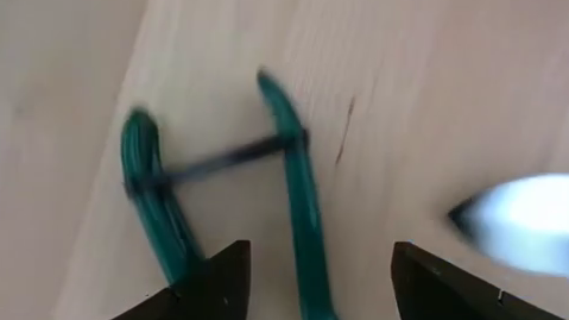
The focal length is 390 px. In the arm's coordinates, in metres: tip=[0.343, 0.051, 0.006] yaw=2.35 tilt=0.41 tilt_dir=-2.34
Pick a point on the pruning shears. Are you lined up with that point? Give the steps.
Pruning shears: pixel (294, 187)
Going straight down, the gripper lands at: (317, 253)
Error right in the image ≈ -0.007 m
Error up in the image ≈ 0.021 m
Image right, in the arm's axes = (cos(yaw), sin(yaw)) = (cos(2.35), sin(2.35)) = (-0.703, 0.711)
Image up, in the arm's axes = (-sin(yaw), cos(yaw)) = (-0.711, -0.703)
Move = error right × image right + error up × image up = -0.007 × (-0.703, 0.711) + 0.021 × (-0.711, -0.703) = (-0.010, -0.020) m
Goal = tip + move = (0.343, 0.051) + (-0.010, -0.020) = (0.333, 0.031) m
Distance to move = √((-0.010)² + (-0.020)²) = 0.022 m
Lined up (within 0.02 m)? 0.022 ≥ 0.02, so no
